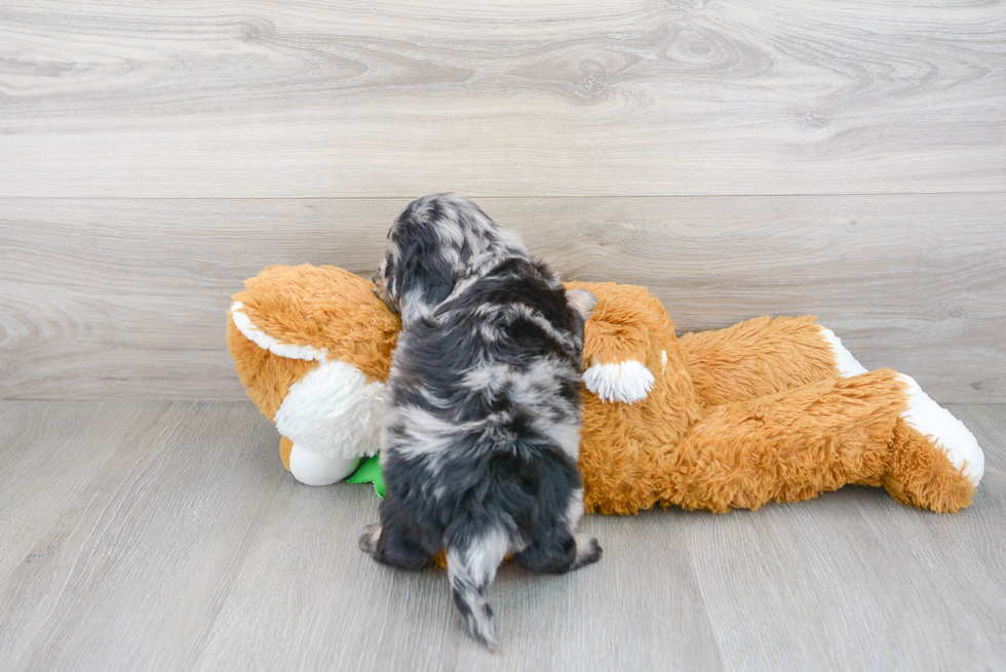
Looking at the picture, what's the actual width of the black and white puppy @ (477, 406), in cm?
Roughly 13 centimeters
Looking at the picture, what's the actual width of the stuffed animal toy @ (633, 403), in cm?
Roughly 17 centimeters
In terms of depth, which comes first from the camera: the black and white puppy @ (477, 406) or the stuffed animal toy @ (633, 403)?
The black and white puppy
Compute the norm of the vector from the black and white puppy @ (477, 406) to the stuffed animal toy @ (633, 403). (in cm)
Roughly 15 centimeters
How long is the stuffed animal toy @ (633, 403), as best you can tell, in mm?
Roughly 586 millimeters
